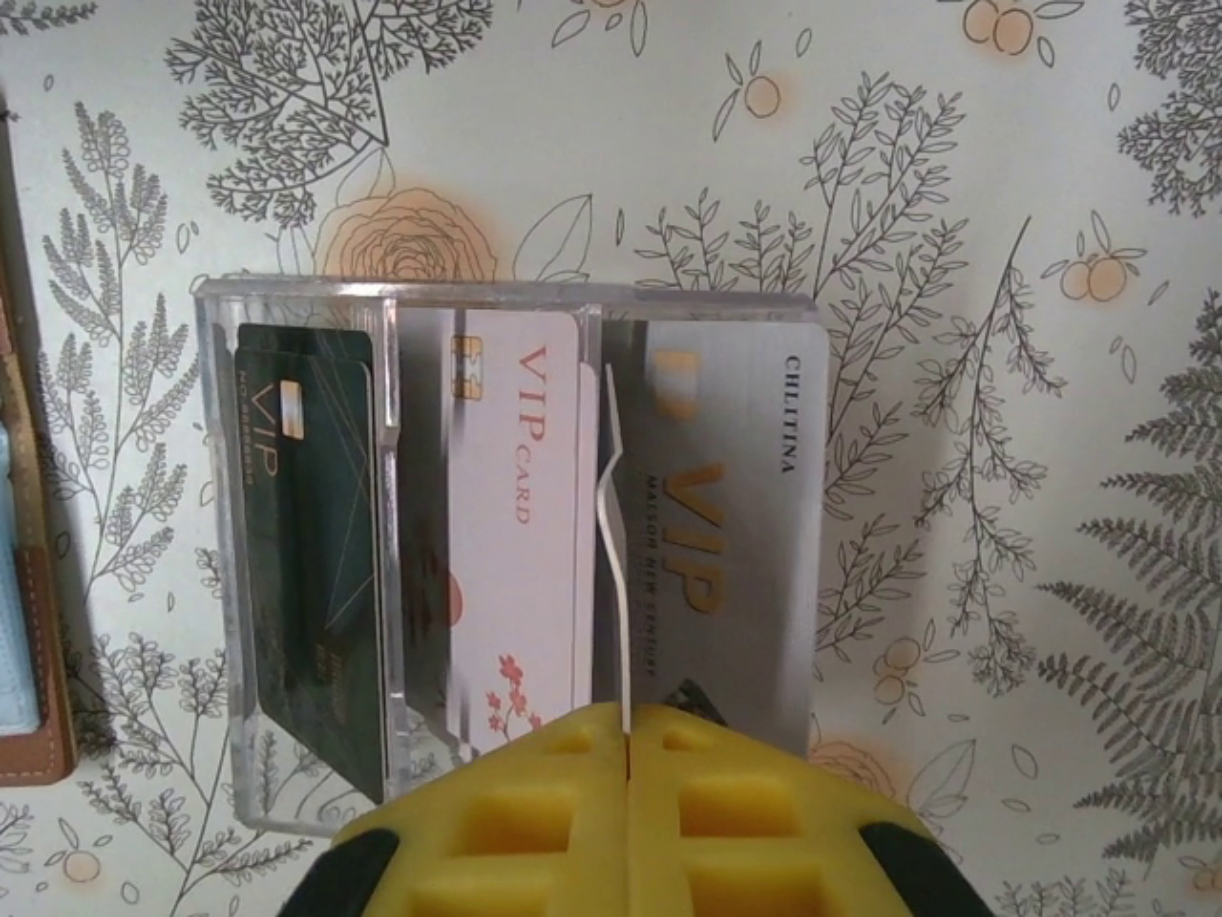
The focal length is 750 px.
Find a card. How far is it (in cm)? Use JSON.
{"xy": [302, 405], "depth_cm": 14.2}
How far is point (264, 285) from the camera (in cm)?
15.2
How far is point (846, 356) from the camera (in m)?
0.18
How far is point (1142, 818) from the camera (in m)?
0.21
